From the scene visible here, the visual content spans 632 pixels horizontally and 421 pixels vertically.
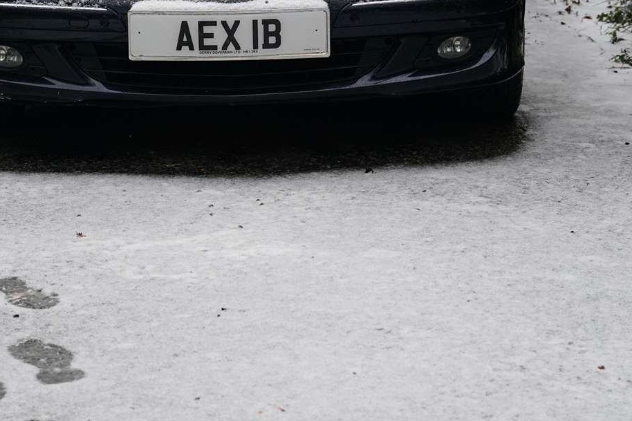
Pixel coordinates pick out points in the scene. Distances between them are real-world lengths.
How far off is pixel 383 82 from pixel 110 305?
1.26 metres

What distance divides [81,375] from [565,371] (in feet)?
3.12

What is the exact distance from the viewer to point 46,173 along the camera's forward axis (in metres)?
3.95

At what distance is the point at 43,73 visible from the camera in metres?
3.85

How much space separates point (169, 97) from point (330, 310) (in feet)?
3.79

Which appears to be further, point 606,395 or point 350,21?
point 350,21

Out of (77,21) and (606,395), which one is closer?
(606,395)

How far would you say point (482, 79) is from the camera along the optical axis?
399 centimetres

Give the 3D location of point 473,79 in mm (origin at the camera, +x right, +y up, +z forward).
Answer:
(461, 384, 3978)

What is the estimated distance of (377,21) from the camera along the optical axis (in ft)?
12.5

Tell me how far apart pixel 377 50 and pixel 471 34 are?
0.95ft

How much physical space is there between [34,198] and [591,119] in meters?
1.93

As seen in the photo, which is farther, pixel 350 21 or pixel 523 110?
pixel 523 110

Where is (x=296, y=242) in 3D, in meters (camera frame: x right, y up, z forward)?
(-0.05, -0.08, 3.37)

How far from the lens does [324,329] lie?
2848mm

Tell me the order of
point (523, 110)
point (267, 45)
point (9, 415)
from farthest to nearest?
point (523, 110) → point (267, 45) → point (9, 415)

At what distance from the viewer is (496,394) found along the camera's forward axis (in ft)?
8.40

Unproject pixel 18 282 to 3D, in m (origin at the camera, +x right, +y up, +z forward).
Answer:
(-0.69, -0.17, 3.09)

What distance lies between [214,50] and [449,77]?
27.7 inches

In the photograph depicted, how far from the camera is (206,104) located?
387 cm

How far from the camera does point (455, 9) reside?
386 cm

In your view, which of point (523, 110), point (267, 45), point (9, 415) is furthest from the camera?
point (523, 110)

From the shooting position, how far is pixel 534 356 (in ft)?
8.96
